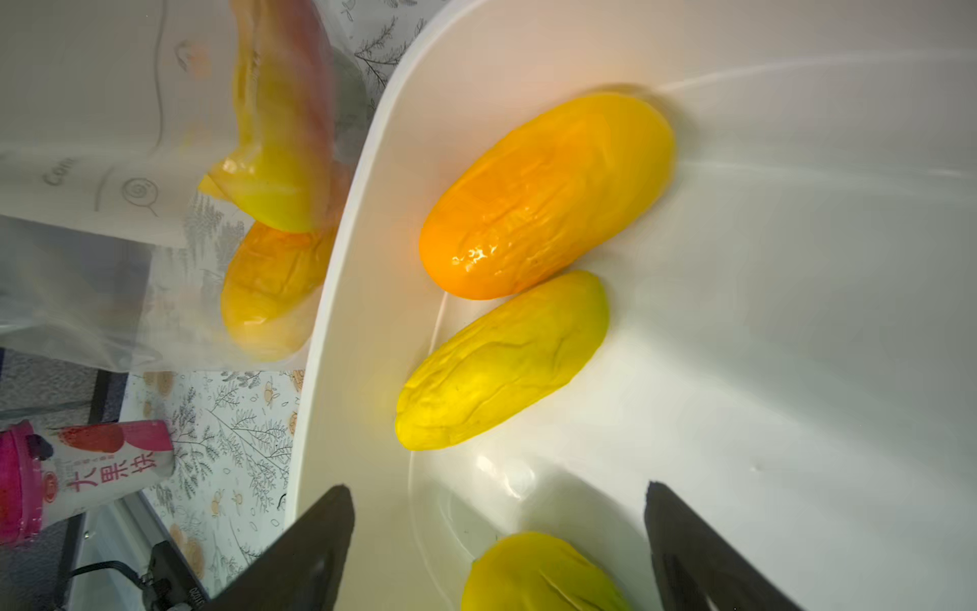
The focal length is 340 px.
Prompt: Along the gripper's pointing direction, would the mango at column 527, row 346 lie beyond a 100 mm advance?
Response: Nope.

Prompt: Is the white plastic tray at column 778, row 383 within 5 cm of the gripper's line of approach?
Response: Nope.

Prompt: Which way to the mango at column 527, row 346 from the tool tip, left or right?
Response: That's right.

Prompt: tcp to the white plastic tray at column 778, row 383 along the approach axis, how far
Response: Roughly 5.1 cm ahead of the tips.

